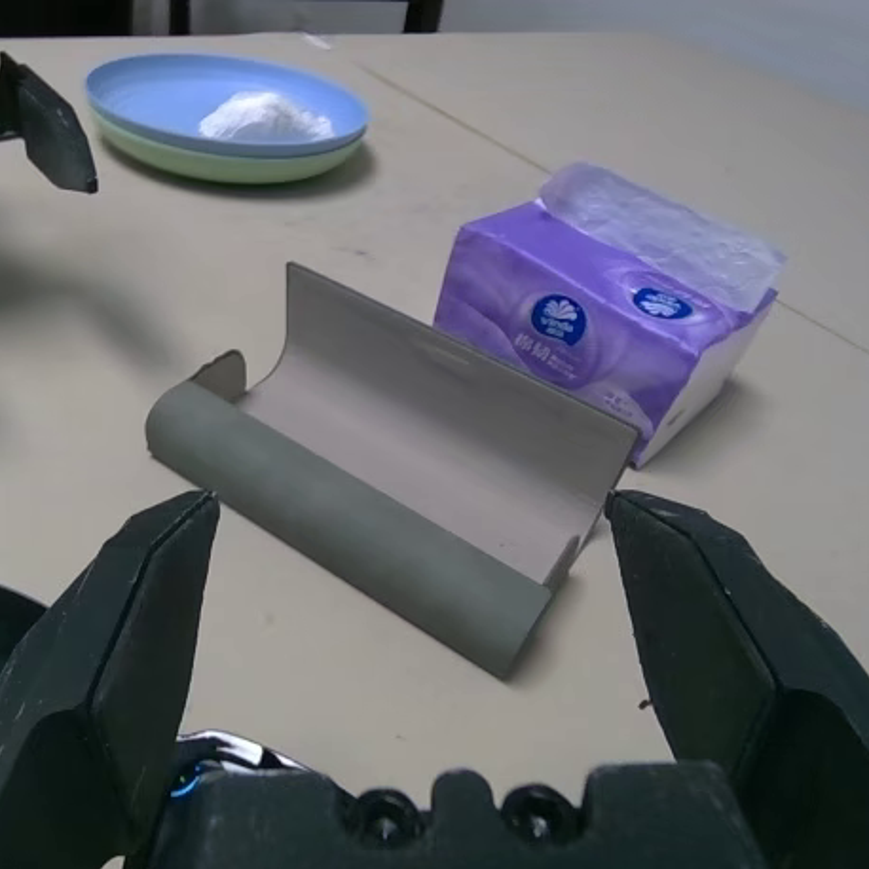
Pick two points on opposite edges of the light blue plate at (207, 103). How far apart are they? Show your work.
Physical size ≈ 19.0 cm
Opposite edges: (87, 88), (365, 123)
Size in pixels = √((365 - 87)² + (123 - 88)²) = 280 px
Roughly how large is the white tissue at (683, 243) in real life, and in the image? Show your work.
Physical size ≈ 10.5 cm
Opposite edges: (553, 178), (770, 286)
Size in pixels = √((770 - 553)² + (286 - 178)²) = 242 px
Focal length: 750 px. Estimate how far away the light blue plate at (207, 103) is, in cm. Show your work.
Depth = focal length · physical size / size in pixels = 750 · 19.0 / 280 = 50.9 cm
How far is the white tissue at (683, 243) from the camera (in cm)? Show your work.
Depth = focal length · physical size / size in pixels = 750 · 10.5 / 242 = 32.5 cm
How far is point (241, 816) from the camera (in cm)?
6.1
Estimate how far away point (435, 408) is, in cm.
30.0
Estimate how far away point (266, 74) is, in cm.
58.8
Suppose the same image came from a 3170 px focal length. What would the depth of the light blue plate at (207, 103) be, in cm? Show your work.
Depth = focal length · physical size / size in pixels = 3170 · 19.0 / 280 = 215.1 cm
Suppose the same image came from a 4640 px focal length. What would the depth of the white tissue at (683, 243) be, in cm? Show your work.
Depth = focal length · physical size / size in pixels = 4640 · 10.5 / 242 = 201.3 cm
